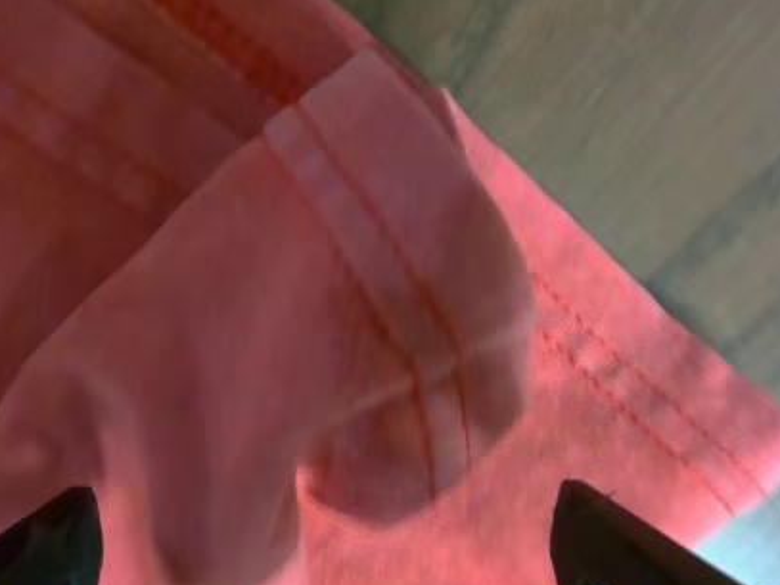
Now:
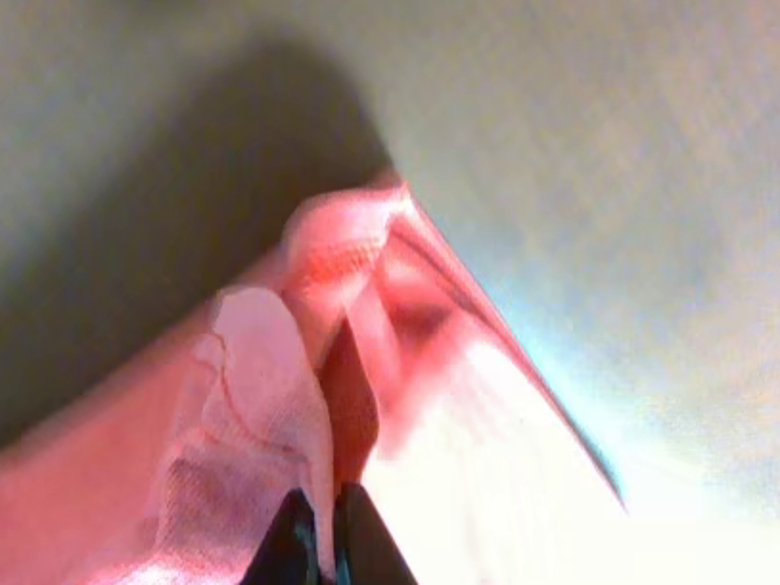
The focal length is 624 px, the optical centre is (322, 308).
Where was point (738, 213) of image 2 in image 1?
out of view
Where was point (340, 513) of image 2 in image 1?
on the gripper
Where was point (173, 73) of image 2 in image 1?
out of view
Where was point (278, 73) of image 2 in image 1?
out of view
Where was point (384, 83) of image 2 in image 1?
out of view
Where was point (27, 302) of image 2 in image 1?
out of view
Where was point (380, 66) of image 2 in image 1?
out of view
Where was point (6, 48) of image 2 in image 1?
out of view
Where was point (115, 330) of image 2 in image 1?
out of view
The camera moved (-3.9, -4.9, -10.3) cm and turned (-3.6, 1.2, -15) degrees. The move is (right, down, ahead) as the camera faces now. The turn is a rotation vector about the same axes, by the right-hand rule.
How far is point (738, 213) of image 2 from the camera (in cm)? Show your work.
In image 1: out of view, so can't triangulate
Estimated depth ≈ 19.1 cm
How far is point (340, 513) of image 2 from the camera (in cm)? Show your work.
In image 1: it moves with the camera, so can't triangulate
Estimated depth ≈ 8.4 cm
